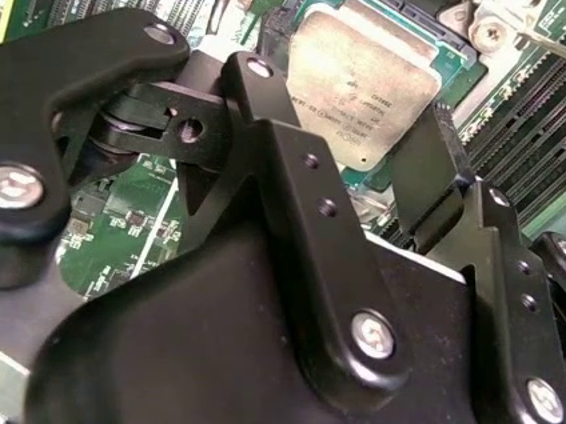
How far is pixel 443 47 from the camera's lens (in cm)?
13.7

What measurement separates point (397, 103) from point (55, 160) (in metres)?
0.100

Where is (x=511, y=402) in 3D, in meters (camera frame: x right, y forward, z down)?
(0.031, 0.071, 0.026)

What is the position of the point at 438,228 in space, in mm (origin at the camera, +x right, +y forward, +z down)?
(38, 127, 4)

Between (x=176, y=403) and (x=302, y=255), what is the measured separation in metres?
0.025

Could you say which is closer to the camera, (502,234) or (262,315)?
(262,315)

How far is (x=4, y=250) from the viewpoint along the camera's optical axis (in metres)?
0.063

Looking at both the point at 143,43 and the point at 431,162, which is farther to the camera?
the point at 431,162

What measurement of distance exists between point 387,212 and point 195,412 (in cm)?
13.2

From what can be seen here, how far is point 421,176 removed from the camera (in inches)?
5.59

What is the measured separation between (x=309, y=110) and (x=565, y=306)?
3.20 inches

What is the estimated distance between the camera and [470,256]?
105 millimetres

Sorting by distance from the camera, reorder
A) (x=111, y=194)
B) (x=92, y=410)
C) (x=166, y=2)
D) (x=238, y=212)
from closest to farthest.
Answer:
1. (x=92, y=410)
2. (x=238, y=212)
3. (x=166, y=2)
4. (x=111, y=194)

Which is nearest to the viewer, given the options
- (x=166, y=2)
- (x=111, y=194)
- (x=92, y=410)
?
(x=92, y=410)

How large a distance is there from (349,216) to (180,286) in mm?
28

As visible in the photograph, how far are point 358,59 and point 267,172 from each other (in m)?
0.065

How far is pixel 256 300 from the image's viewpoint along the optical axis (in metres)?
0.072

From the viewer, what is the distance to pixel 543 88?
148 millimetres

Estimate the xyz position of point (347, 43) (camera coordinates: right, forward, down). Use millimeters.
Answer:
(17, 135, -44)

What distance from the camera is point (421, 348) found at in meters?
0.078

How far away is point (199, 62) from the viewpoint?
12.0 centimetres

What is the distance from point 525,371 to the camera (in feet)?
0.251

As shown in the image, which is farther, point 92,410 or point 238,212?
point 238,212
